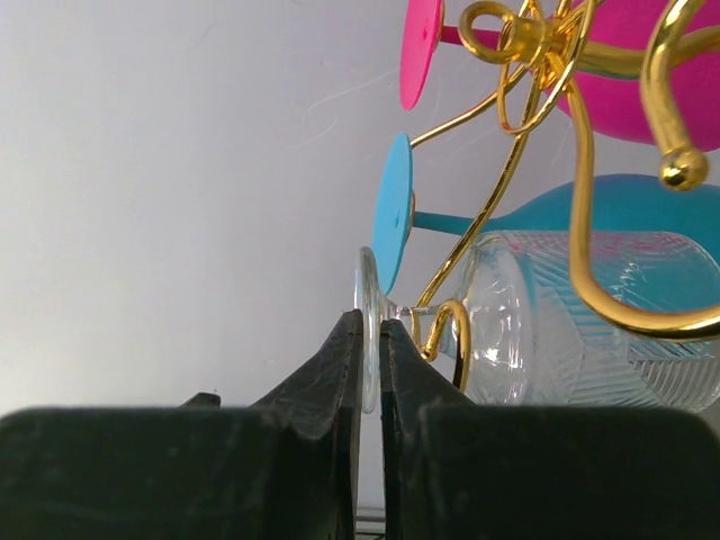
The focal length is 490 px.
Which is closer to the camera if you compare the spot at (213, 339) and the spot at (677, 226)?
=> the spot at (677, 226)
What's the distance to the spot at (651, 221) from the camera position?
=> around 20.5 centimetres
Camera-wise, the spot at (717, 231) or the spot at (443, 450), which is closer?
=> the spot at (443, 450)
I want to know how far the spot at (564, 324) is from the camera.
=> around 13.8 centimetres
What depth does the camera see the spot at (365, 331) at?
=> around 12.7 centimetres
